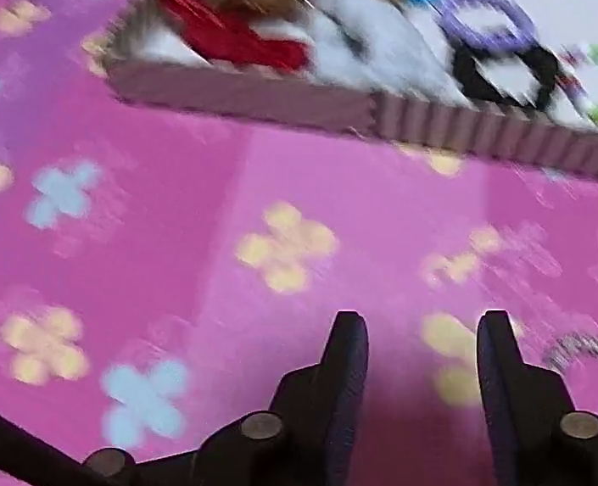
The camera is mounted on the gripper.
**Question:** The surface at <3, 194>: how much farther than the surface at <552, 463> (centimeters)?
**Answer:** 18.3

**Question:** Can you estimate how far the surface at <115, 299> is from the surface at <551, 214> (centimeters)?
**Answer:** 20.3

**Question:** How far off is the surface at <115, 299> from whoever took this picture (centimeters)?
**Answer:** 22.1

